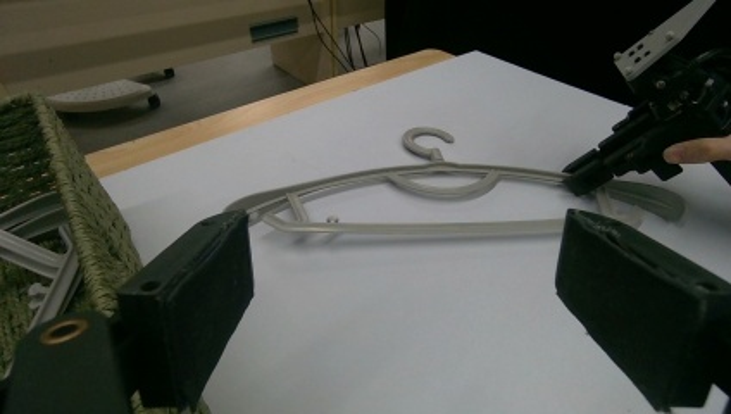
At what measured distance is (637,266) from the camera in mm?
71

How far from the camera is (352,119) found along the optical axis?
48.5 centimetres

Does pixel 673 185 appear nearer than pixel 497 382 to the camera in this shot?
No

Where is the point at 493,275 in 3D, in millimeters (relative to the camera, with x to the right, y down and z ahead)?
(103, 55, 303)

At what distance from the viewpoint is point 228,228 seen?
84 mm

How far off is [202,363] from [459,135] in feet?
1.422

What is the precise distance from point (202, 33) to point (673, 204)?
144.6cm

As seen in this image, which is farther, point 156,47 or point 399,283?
point 156,47

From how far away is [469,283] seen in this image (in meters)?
0.295

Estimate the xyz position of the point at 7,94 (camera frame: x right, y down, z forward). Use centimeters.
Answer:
(-102.5, -32.3, 106.5)

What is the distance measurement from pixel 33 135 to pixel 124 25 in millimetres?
1145

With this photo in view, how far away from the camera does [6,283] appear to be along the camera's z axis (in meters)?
0.278

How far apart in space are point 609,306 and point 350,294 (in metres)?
0.221

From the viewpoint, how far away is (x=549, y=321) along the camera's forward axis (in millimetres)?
271

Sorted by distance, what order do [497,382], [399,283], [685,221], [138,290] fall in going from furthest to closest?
[685,221] → [399,283] → [497,382] → [138,290]

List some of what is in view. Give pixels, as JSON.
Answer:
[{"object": "hanger", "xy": [438, 194]}]

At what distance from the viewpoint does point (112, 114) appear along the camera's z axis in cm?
165.5

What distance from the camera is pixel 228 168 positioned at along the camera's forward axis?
0.402 meters
